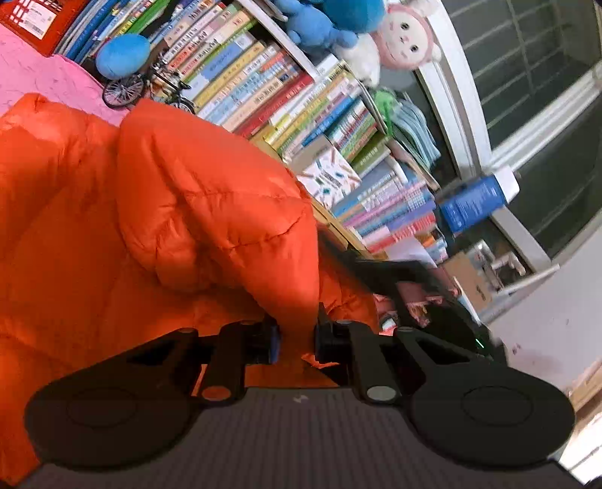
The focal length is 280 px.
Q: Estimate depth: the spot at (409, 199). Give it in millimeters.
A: 649 mm
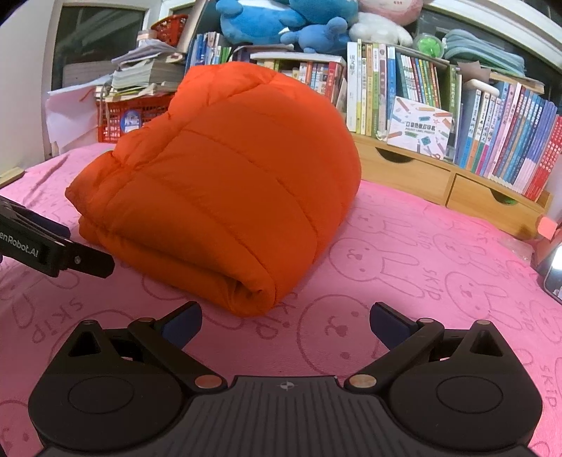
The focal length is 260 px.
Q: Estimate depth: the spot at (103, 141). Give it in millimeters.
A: 639 mm
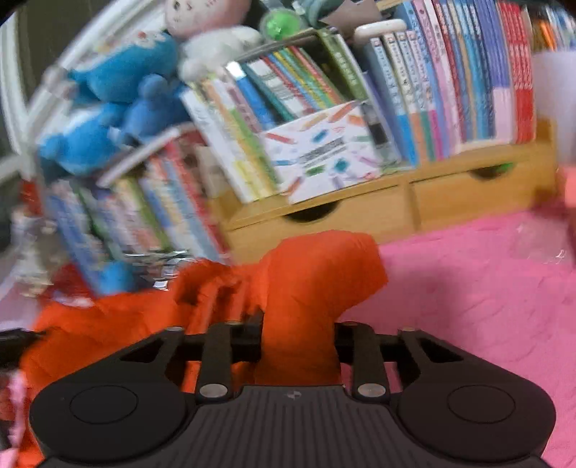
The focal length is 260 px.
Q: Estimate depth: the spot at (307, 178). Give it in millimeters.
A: 307 mm
